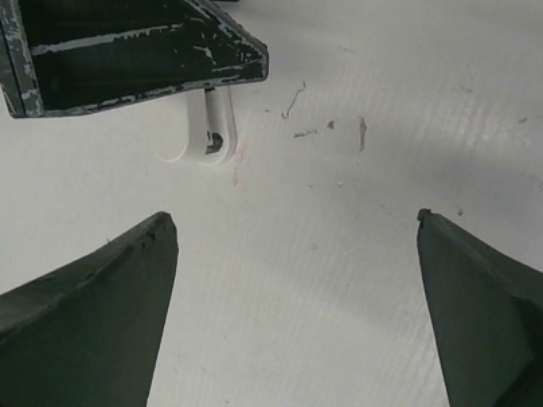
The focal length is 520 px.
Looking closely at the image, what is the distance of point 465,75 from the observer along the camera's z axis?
8.63 inches

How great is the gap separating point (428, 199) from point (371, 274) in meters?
0.046

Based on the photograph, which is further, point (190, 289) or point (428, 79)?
point (190, 289)

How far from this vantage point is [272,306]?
277 millimetres

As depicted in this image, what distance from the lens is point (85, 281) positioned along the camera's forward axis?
0.316 ft

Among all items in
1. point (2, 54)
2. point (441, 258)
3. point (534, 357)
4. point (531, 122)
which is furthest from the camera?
point (531, 122)

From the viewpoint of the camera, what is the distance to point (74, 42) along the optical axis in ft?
0.531

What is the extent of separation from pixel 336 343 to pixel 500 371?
176 mm

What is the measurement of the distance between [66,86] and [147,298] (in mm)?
85

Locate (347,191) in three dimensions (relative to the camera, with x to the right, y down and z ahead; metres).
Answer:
(0.037, -0.006, 0.250)

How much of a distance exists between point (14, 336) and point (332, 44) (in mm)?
208

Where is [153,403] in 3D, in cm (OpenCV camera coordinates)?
(-6.9, 11.7, 32.1)

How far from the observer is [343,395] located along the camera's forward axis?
26.4cm

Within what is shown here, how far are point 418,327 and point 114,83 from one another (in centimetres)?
16.8

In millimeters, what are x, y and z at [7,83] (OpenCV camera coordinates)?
(-79, -36, 158)

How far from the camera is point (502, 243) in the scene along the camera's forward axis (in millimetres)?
221

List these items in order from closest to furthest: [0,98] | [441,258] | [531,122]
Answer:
1. [441,258]
2. [531,122]
3. [0,98]

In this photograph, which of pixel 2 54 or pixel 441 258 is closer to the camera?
pixel 441 258

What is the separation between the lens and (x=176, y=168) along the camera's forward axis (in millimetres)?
295

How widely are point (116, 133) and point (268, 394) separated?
17.0 centimetres

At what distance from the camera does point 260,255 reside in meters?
0.276

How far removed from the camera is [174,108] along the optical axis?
0.291 metres

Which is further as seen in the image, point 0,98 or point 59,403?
point 0,98
